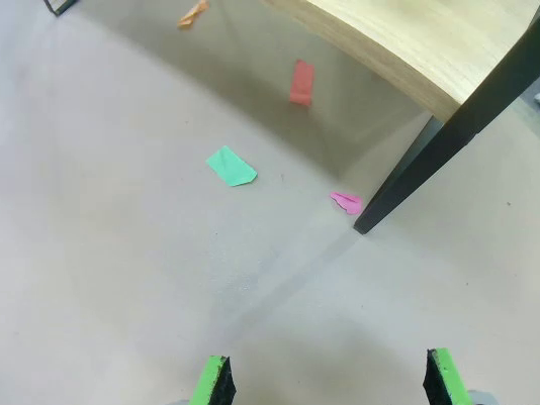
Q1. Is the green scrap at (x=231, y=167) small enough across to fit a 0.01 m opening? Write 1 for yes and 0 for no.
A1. 0

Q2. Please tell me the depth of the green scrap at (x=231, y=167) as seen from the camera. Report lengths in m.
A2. Somewhere near 0.267 m.

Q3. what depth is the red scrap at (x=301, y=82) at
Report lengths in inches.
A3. Around 11.3 in.

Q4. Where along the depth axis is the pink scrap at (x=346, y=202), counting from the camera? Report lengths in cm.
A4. About 27.1 cm from the camera.

